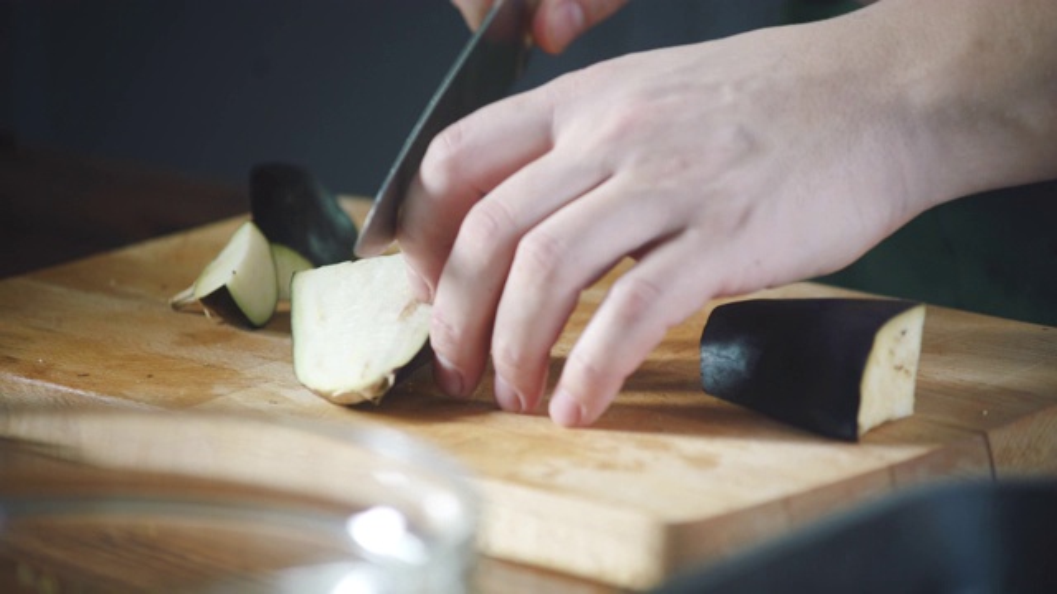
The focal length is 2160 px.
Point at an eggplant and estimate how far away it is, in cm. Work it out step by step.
Position in the image: (816, 360)
Opposite edges: (701, 355), (917, 365)
Apparent size = √((917 - 701)² + (365 - 355)²) = 216 px
Physical size ≈ 7.5 cm
Depth = focal length × physical size / apparent size = 2160 × 7.5 / 216 = 75.0 cm
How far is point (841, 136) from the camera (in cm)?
75.5
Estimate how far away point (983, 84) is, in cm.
77.8
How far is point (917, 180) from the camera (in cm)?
77.4
